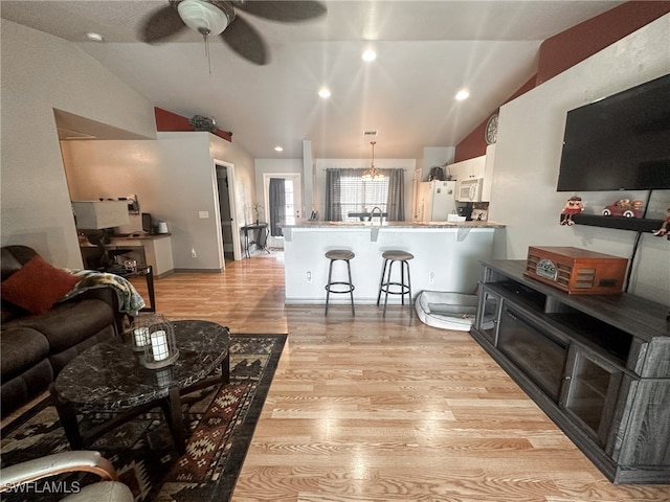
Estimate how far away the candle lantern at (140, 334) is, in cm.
158.5
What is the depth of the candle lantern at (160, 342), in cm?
147.7
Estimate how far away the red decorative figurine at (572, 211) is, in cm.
206.4
